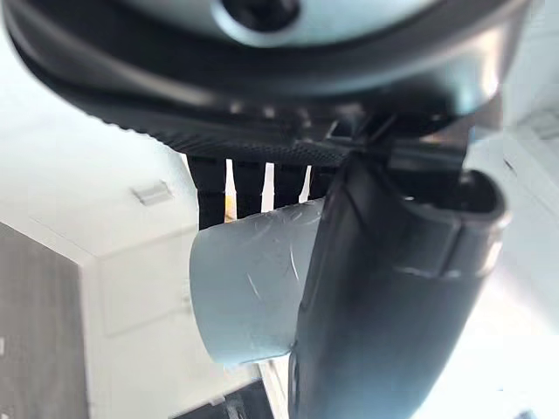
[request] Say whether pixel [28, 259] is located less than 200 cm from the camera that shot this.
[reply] Yes
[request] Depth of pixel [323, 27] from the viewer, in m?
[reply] 0.043 m
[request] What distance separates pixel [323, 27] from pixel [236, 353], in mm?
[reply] 104 mm
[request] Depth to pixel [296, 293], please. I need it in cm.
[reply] 9.4 cm
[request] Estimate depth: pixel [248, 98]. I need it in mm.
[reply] 47 mm
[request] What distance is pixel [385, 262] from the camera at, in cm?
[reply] 5.3 cm
